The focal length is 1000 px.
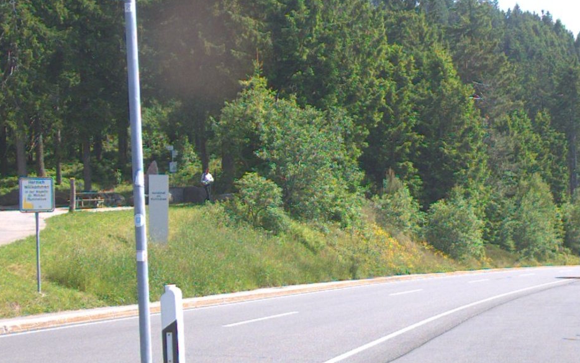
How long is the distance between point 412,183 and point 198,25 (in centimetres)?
2012

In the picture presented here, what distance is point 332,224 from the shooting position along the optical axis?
52.5m

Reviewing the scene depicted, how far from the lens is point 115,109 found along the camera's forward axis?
64809 mm

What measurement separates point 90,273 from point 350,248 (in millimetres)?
25349

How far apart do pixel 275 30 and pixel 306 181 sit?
43.9 feet

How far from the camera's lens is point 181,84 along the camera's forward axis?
6260 centimetres

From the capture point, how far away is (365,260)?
166 feet

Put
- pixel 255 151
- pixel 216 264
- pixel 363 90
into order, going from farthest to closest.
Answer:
pixel 363 90 > pixel 255 151 > pixel 216 264

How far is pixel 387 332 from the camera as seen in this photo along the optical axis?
1626 cm

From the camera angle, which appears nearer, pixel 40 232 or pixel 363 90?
pixel 40 232

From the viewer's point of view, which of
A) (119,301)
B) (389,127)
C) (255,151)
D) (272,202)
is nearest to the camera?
(119,301)

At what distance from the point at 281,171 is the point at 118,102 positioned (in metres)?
20.9

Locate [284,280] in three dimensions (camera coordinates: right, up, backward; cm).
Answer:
(-22, -366, -3920)

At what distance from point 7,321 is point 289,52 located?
3586cm

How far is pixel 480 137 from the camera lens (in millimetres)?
75955

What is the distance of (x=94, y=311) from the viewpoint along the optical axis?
906 inches

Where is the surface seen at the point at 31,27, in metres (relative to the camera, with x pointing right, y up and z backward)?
(-15.51, 8.82, -62.31)

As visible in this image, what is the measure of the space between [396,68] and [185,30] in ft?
73.7

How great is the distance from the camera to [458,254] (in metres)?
70.4

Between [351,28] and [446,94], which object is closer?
[351,28]

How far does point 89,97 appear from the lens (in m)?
64.9

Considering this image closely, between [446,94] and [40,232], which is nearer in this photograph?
[40,232]

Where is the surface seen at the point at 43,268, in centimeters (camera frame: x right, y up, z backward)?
(-674, -227, -2794)
